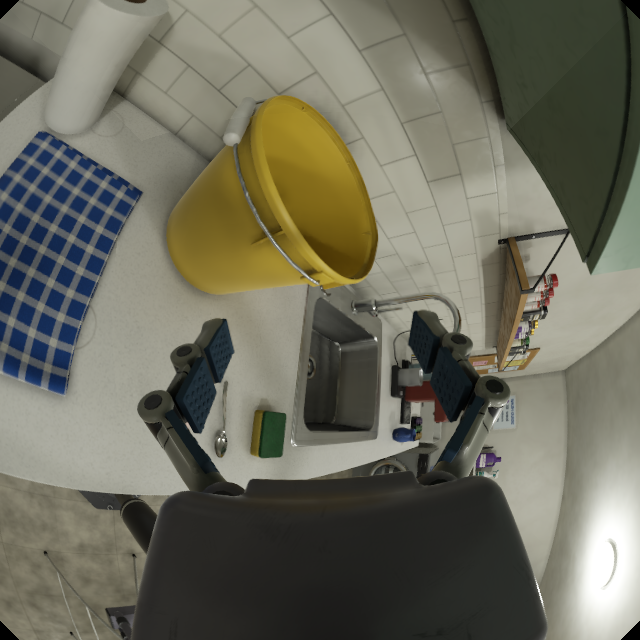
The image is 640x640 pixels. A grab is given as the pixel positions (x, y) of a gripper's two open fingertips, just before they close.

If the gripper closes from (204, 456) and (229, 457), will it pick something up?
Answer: No

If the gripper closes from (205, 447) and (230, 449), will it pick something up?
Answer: Yes

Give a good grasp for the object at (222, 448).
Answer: [[208, 439], [230, 444]]

